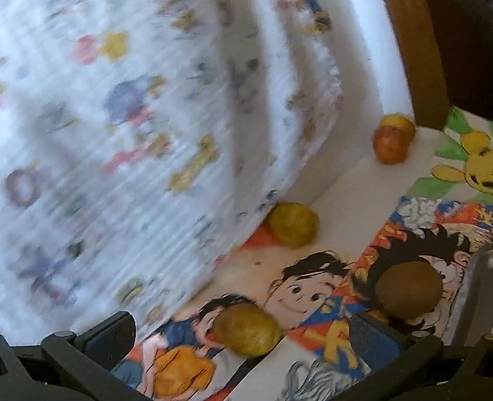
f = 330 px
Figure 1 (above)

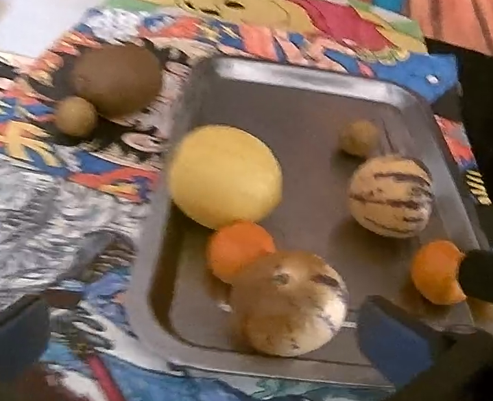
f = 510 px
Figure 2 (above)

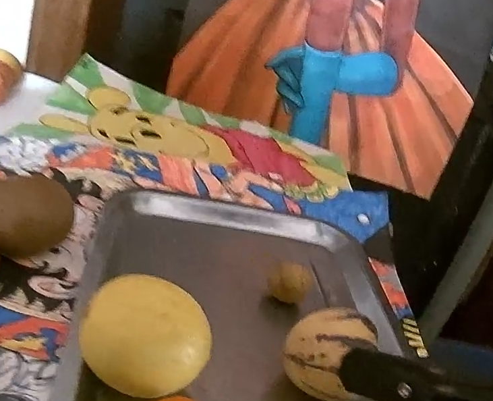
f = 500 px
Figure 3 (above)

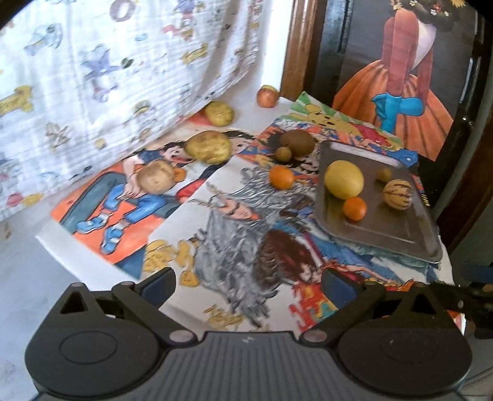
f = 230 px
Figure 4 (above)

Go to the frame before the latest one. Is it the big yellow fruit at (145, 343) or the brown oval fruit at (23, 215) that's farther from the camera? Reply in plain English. From the camera's viewpoint, the farther of the big yellow fruit at (145, 343) and the brown oval fruit at (23, 215) is the brown oval fruit.
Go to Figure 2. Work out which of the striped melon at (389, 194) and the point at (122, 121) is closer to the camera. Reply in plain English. Of the striped melon at (389, 194) and the point at (122, 121), the shallower in depth is the striped melon at (389, 194).
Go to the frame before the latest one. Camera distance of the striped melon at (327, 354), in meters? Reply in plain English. The range from the camera to the striped melon at (327, 354) is 0.236 m.
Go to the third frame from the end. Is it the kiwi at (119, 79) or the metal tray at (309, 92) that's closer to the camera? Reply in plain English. In the depth comparison of the kiwi at (119, 79) and the metal tray at (309, 92), the closer one is the kiwi.
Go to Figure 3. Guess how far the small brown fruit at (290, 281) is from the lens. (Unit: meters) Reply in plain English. The distance from the camera to the small brown fruit at (290, 281) comes out to 0.318 m.
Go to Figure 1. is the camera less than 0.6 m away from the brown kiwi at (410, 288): yes
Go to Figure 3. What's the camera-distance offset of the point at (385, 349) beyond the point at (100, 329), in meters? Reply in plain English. The difference in camera distance, the point at (385, 349) minus the point at (100, 329), is 0.104 m.
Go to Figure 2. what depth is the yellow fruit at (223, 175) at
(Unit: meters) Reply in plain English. The camera is separated from the yellow fruit at (223, 175) by 0.256 m.
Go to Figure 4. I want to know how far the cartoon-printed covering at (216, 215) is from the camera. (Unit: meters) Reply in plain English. The cartoon-printed covering at (216, 215) lies at roughly 0.260 m from the camera.
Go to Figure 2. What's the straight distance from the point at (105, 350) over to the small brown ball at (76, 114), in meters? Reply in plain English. From the point at (105, 350) to the small brown ball at (76, 114) it is 0.163 m.
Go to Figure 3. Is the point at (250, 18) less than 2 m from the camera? yes
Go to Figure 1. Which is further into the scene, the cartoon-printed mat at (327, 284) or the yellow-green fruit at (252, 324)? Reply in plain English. When the cartoon-printed mat at (327, 284) and the yellow-green fruit at (252, 324) are compared by camera distance, the farther is the cartoon-printed mat.
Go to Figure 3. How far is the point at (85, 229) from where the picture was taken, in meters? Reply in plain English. The point at (85, 229) lies at roughly 0.342 m from the camera.
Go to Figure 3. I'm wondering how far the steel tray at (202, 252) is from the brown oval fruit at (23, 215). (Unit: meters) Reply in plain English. Between the brown oval fruit at (23, 215) and the steel tray at (202, 252), the distance is 0.132 m.
